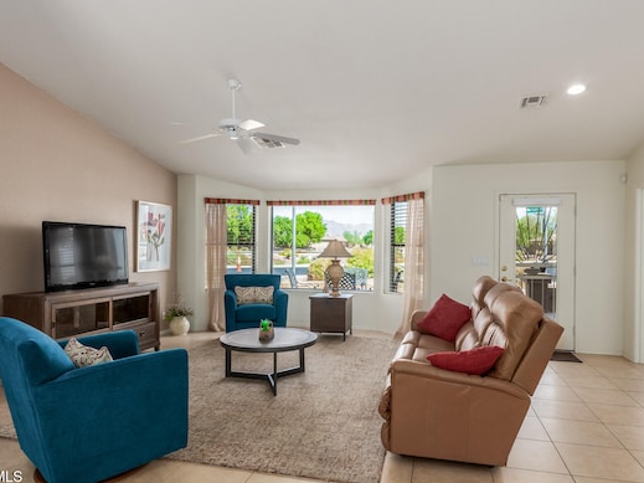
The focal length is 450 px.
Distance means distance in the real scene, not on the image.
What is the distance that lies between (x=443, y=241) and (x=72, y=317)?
4212 mm

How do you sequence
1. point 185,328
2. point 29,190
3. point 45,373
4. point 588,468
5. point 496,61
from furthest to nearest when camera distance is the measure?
point 185,328 → point 29,190 → point 496,61 → point 588,468 → point 45,373

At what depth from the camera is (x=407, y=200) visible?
6.19 m

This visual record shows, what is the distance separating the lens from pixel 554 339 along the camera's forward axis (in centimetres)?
243

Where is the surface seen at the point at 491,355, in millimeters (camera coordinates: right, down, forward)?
(956, 640, 2495)

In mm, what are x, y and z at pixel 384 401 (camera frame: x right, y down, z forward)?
(364, 935, 2614)

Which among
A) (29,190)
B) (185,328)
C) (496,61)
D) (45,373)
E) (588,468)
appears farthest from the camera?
(185,328)

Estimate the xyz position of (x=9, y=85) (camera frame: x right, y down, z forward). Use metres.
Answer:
(-2.86, -1.43, 4.13)

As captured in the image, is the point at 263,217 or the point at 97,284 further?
the point at 263,217

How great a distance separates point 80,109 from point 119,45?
1693 millimetres

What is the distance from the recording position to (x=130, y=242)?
19.2ft

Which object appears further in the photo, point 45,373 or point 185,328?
point 185,328

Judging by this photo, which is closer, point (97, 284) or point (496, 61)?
point (496, 61)

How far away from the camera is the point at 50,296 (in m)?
4.08

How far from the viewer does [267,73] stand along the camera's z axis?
144 inches

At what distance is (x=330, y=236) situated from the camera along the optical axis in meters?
7.18

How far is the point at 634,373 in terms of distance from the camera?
14.7ft

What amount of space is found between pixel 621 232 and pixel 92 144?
622 centimetres

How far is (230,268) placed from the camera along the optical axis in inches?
279

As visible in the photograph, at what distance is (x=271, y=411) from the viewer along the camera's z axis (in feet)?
11.2

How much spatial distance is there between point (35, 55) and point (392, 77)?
9.94ft

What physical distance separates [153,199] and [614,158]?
584 centimetres

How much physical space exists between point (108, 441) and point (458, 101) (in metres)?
3.64
